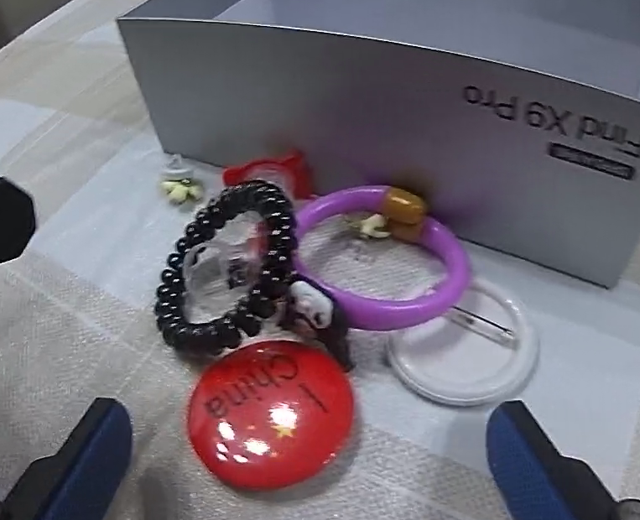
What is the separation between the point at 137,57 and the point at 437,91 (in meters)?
0.113

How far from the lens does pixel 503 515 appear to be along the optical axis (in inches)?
4.14

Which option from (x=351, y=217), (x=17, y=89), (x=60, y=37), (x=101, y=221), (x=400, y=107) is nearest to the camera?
(x=400, y=107)

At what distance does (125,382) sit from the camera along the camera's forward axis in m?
0.139

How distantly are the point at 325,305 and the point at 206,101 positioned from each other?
9.2 cm

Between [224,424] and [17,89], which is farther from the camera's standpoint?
[17,89]

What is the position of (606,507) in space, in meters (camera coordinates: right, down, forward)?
(0.047, 0.040, 0.068)

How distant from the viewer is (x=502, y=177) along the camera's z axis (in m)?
0.135

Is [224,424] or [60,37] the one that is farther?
[60,37]

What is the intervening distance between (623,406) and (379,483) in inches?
2.71

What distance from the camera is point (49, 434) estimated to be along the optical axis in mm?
128

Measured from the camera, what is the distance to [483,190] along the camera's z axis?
0.142m

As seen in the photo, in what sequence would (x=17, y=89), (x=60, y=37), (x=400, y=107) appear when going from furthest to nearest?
(x=60, y=37) > (x=17, y=89) > (x=400, y=107)

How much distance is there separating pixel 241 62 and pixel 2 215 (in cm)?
8.7

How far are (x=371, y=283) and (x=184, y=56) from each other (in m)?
0.097

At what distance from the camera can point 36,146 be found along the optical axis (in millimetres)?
229

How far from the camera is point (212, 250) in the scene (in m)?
0.156

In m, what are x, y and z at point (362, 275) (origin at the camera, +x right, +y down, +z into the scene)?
(0.013, 0.005, 0.156)

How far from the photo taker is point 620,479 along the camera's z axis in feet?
0.344

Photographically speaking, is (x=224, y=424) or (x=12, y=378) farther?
(x=12, y=378)

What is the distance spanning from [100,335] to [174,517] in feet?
0.211

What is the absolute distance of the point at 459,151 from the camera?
0.136 m

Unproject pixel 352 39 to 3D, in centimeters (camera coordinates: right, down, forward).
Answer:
(0.9, -5.8, 12.7)
